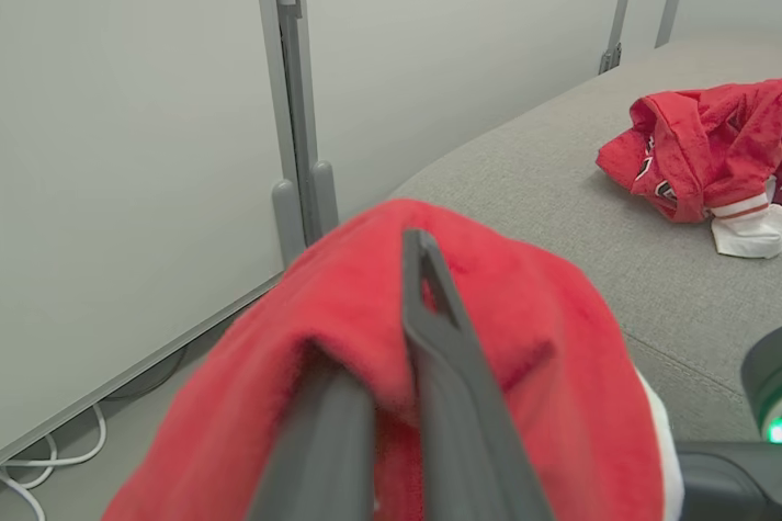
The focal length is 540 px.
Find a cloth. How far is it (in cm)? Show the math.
Position in the image: (723, 154)
Endpoints: (716, 87), (716, 237)
Size in pixels = 237 - 87 = 150 px
Physical size: about 13.7 cm
Distance = focal length * physical size / size in pixels = 540 * 13.7 / 150 = 49.3 cm
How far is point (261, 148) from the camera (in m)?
0.761
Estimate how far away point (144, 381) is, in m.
0.785
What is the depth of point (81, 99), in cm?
55.4
